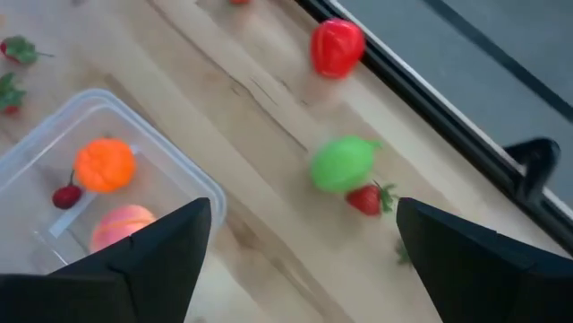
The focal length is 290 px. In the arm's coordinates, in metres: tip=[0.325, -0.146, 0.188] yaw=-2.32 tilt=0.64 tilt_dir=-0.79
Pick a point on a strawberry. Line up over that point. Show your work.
Strawberry: at (364, 198)
Spot straight below the gripper: (289, 232)
Offset right in the image ≈ 0.073 m
Offset up in the image ≈ 0.032 m
Image right, in the arm's axes = (cos(yaw), sin(yaw)) = (cos(-2.32), sin(-2.32)) = (-0.681, -0.732)
Image up, in the arm's axes = (-sin(yaw), cos(yaw)) = (0.732, -0.681)
Move = offset right × image right + offset up × image up = 0.073 × (-0.681, -0.732) + 0.032 × (0.732, -0.681) = (-0.026, -0.075) m
Target = tip + move = (0.325, -0.146) + (-0.026, -0.075) = (0.299, -0.221) m
Length of the move = √((-0.026)² + (-0.075)²) = 0.079 m
Lined up before moving (within 0.02 m)? 0.079 ≥ 0.02, so no
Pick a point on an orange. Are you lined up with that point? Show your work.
Orange: at (104, 166)
Spot straight below the gripper: (289, 232)
Offset right in the image ≈ -0.173 m
Offset up in the image ≈ 0.055 m
Image right, in the arm's axes = (cos(yaw), sin(yaw)) = (cos(-2.32), sin(-2.32)) = (-0.681, -0.732)
Image up, in the arm's axes = (-sin(yaw), cos(yaw)) = (0.732, -0.681)
Move = offset right × image right + offset up × image up = -0.173 × (-0.681, -0.732) + 0.055 × (0.732, -0.681) = (0.158, 0.089) m
Target = tip + move = (0.325, -0.146) + (0.158, 0.089) = (0.483, -0.057) m
Length of the move = √(0.158² + 0.089²) = 0.181 m
Lined up (within 0.02 m)? 0.181 ≥ 0.02, so no
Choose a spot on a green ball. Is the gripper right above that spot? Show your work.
Green ball: at (343, 161)
Spot straight below the gripper: (289, 232)
Offset right in the image ≈ 0.050 m
Offset up in the image ≈ 0.065 m
Image right, in the arm's axes = (cos(yaw), sin(yaw)) = (cos(-2.32), sin(-2.32)) = (-0.681, -0.732)
Image up, in the arm's axes = (-sin(yaw), cos(yaw)) = (0.732, -0.681)
Move = offset right × image right + offset up × image up = 0.050 × (-0.681, -0.732) + 0.065 × (0.732, -0.681) = (0.014, -0.081) m
Target = tip + move = (0.325, -0.146) + (0.014, -0.081) = (0.339, -0.227) m
Length of the move = √(0.014² + (-0.081)²) = 0.082 m
Lined up (within 0.02 m)? 0.082 ≥ 0.02, so no
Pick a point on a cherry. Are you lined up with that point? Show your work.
Cherry: at (66, 196)
Spot straight below the gripper: (289, 232)
Offset right in the image ≈ -0.215 m
Offset up in the image ≈ 0.030 m
Image right, in the arm's axes = (cos(yaw), sin(yaw)) = (cos(-2.32), sin(-2.32)) = (-0.681, -0.732)
Image up, in the arm's axes = (-sin(yaw), cos(yaw)) = (0.732, -0.681)
Move = offset right × image right + offset up × image up = -0.215 × (-0.681, -0.732) + 0.030 × (0.732, -0.681) = (0.168, 0.137) m
Target = tip + move = (0.325, -0.146) + (0.168, 0.137) = (0.493, -0.009) m
Length of the move = √(0.168² + 0.137²) = 0.217 m
Lined up (within 0.02 m)? 0.217 ≥ 0.02, so no
